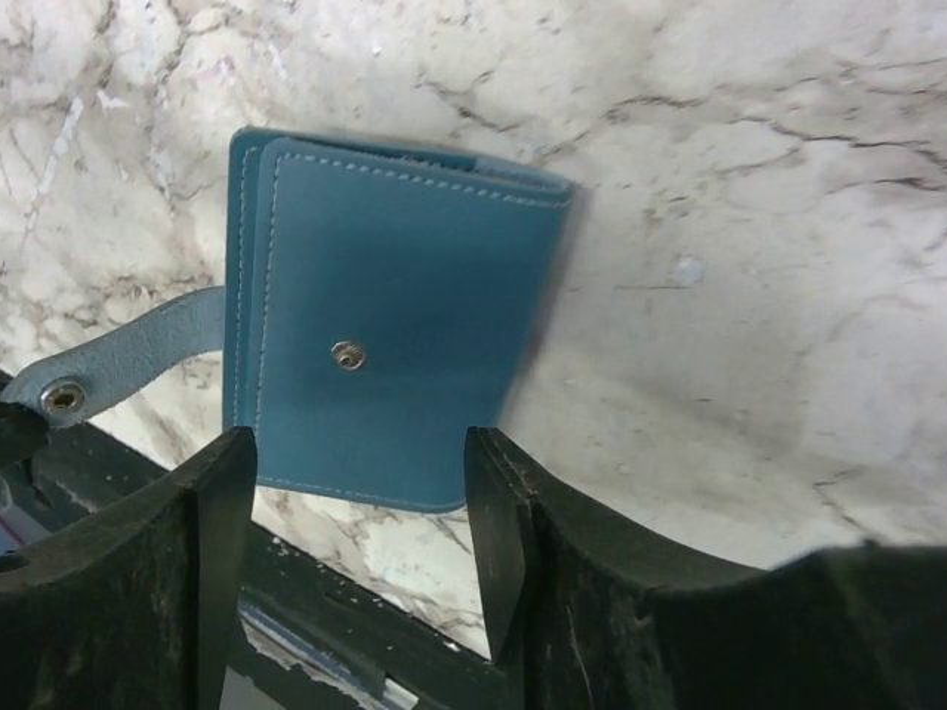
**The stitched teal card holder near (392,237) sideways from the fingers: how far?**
Right: 0.8 cm.

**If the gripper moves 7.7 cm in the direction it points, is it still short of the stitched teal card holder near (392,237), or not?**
No.

